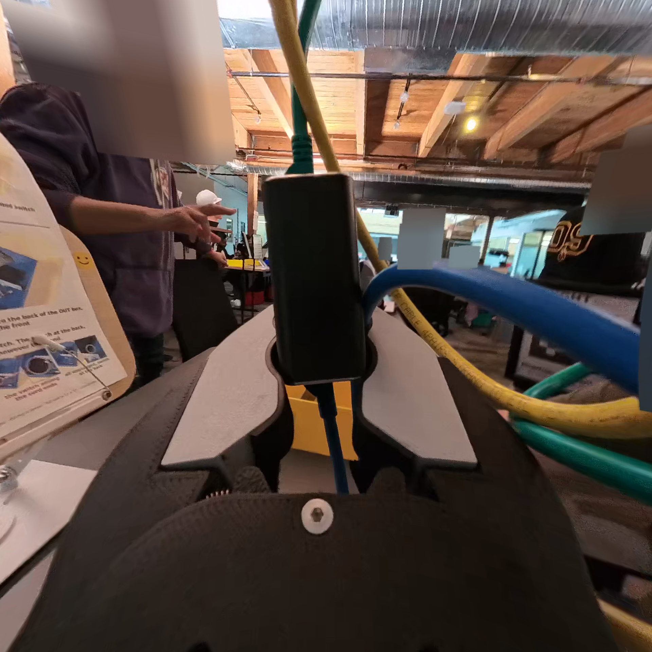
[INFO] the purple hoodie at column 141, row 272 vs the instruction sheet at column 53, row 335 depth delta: 410 mm
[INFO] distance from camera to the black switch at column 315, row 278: 83 mm
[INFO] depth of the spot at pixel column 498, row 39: 1914 mm
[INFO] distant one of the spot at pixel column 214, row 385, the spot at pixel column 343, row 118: the spot at pixel column 343, row 118
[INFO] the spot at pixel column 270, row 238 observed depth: 83 mm
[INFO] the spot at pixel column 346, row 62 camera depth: 3088 mm
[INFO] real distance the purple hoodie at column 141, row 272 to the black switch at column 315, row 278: 806 mm
